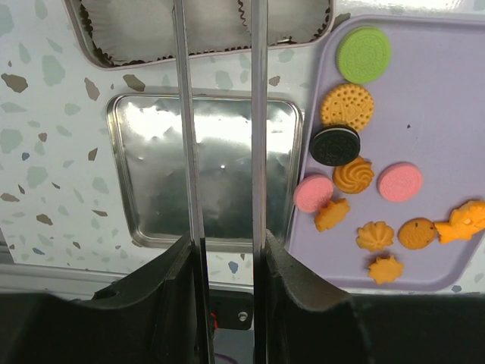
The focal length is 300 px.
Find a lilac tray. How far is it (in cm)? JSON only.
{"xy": [427, 124], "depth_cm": 28.2}
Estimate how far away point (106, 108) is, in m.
0.281
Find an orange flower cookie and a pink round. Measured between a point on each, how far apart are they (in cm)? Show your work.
Orange flower cookie: at (330, 215), depth ≈ 31.3 cm
Pink round: at (399, 182), depth ≈ 30.6 cm
Offset in the image plane ≈ 7.9 cm
Depth offset = 31.3 - 30.6 = 0.7 cm
Distance = √(offset in the image plane² + depth offset²) = √(7.9² + 0.7²) = 7.9 cm
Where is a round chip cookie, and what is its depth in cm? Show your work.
Pixel: (347, 105)
Edge pixels: (323, 102), (372, 110)
Span in pixels = √((372 - 323)² + (110 - 102)²) = 50 px
Real span ≈ 4.6 cm
Distance = focal length · real span / span in pixels = 300 · 4.6 / 50 = 27.6 cm
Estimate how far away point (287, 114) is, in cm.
28.3
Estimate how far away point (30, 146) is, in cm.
30.8
